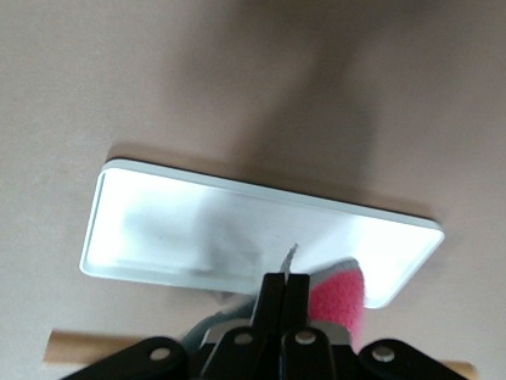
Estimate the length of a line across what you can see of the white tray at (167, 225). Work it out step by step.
Actual span ≈ 24.1 cm
Edge pixels: (91, 213), (410, 276)
Span in the image = √((410 − 91)² + (276 − 213)²) = 325 px
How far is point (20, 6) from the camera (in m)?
0.212
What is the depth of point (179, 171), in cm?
28.5
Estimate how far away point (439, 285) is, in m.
0.409
